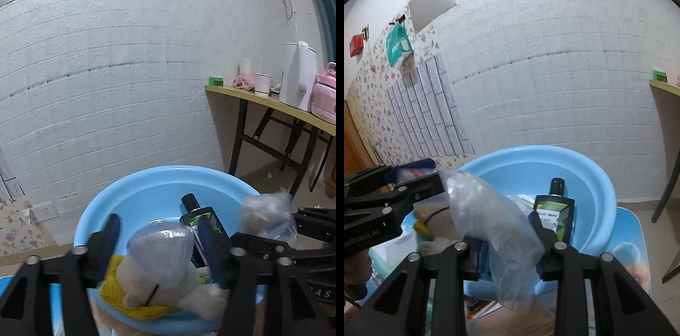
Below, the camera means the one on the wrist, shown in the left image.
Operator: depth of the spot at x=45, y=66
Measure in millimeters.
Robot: 372 mm
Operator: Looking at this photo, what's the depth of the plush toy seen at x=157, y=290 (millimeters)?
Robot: 105 mm
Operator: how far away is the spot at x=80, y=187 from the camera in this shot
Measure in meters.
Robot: 0.642 m
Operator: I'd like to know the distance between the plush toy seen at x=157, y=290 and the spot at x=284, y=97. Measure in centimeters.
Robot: 58.4 cm
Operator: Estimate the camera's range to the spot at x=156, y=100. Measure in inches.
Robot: 24.9 in
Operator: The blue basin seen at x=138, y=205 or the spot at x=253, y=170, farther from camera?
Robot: The spot at x=253, y=170
